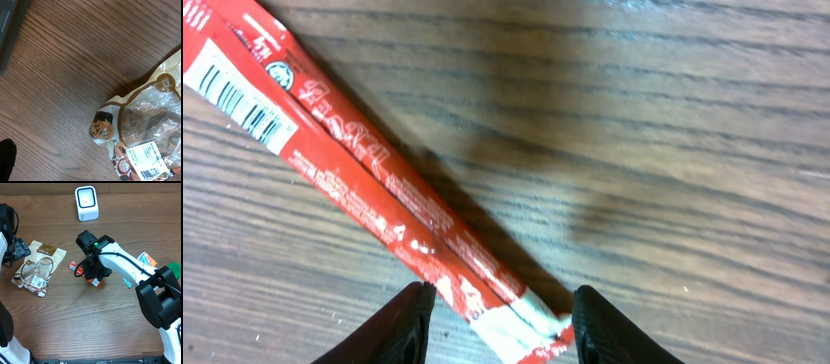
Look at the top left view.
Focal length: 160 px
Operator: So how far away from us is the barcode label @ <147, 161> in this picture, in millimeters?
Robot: From where the picture was taken, the barcode label @ <147, 161> is about 204 millimeters away.
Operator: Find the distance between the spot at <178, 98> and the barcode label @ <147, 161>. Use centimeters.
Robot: The Euclidean distance from the spot at <178, 98> to the barcode label @ <147, 161> measures 8.8 centimeters.
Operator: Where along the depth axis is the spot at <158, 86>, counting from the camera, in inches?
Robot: From the viewpoint of this photo, the spot at <158, 86> is 7.6 inches away.
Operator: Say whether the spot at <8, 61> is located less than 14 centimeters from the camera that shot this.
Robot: no
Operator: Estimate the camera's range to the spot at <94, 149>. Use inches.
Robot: Relative to the camera, the spot at <94, 149> sits at a depth of 9.9 inches.
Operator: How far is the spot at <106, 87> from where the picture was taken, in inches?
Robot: The camera is separated from the spot at <106, 87> by 8.9 inches.
